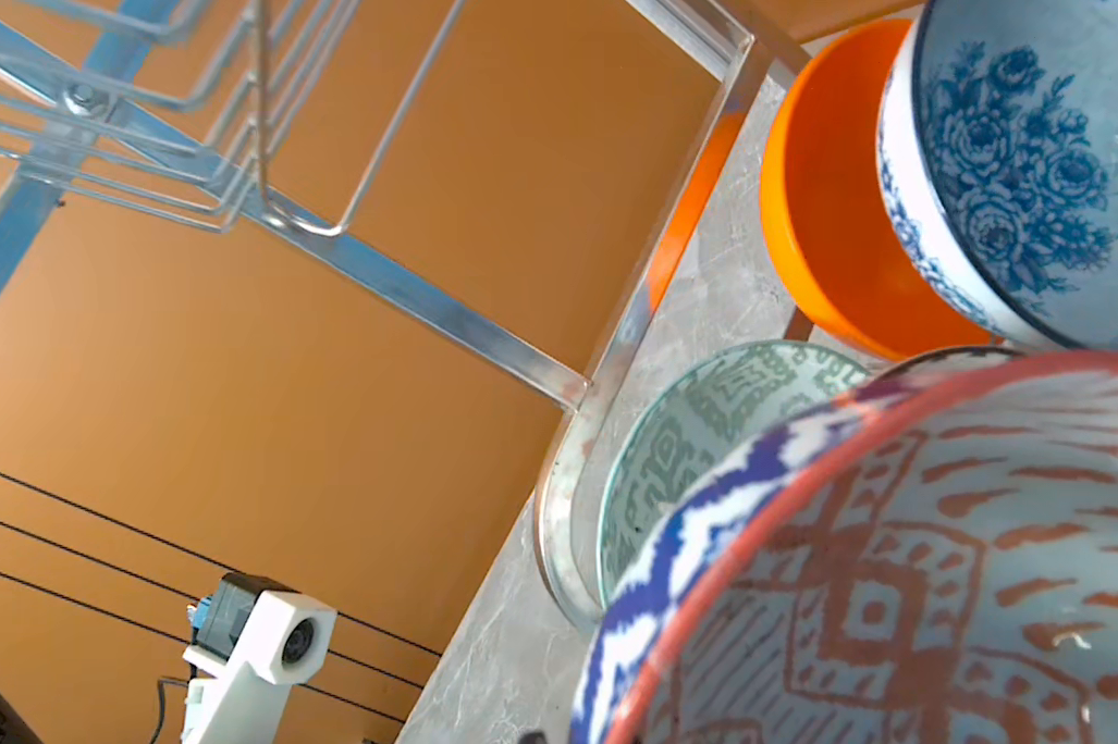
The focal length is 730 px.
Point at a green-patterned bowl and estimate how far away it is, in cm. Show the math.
Location: (768, 379)
Opposite edges: (599, 530), (811, 345)
Apparent size = √((811 - 599)² + (530 - 345)²) = 281 px
True size ≈ 8.7 cm
Depth = focal length · true size / apparent size = 730 · 8.7 / 281 = 22.6 cm
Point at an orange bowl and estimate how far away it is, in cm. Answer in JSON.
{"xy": [847, 274], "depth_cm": 24.5}
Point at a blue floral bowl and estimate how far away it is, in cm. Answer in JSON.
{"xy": [1079, 107], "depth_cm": 23.7}
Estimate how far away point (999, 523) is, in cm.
12.2
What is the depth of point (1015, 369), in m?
0.084
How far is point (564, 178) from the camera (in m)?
0.691
